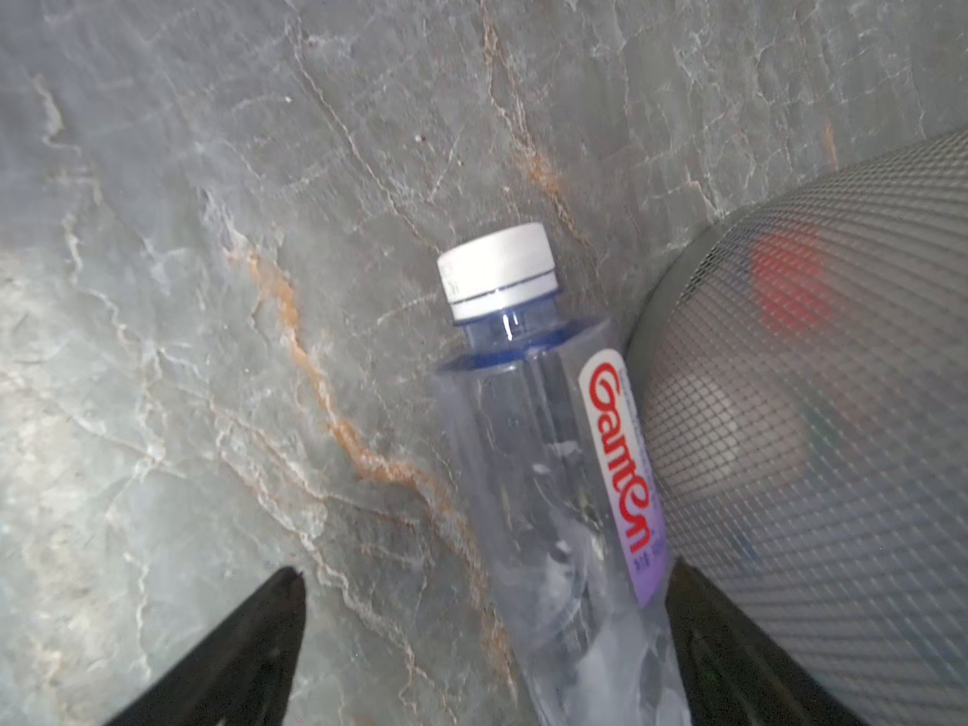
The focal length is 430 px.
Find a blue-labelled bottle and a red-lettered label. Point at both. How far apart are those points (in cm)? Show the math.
Blue-labelled bottle: at (535, 405), depth ≈ 10.7 cm
Red-lettered label: at (603, 376), depth ≈ 10.7 cm
Difference across the image ≈ 1.8 cm
Depth difference = 10.7 - 10.7 = 0.0 cm
Distance = √(difference across the image² + depth difference²) = √(1.8² + 0.0²) = 1.8 cm
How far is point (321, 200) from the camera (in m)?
0.133
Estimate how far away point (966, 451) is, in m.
0.079
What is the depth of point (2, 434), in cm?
10.8
